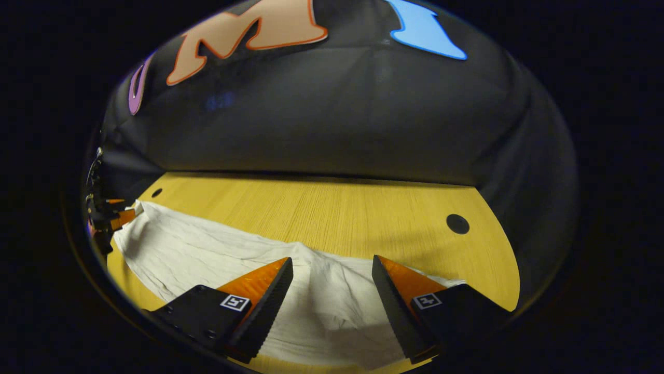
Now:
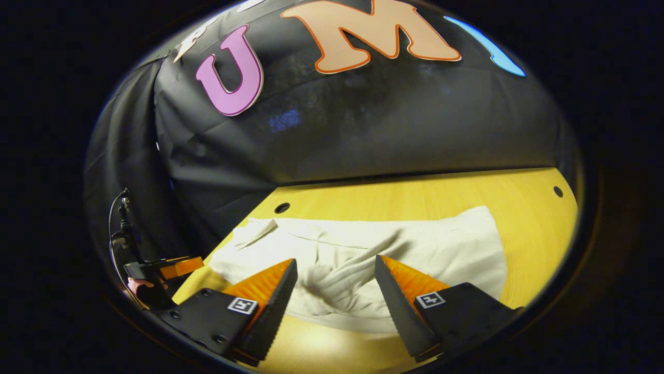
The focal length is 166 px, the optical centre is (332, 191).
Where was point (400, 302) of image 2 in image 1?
on the gripper
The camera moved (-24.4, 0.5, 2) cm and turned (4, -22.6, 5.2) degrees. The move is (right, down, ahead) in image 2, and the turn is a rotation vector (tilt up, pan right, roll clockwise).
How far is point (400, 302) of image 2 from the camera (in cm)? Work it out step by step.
Same point in image 1: it moves with the camera, so can't triangulate
Depth ≈ 7.5 cm
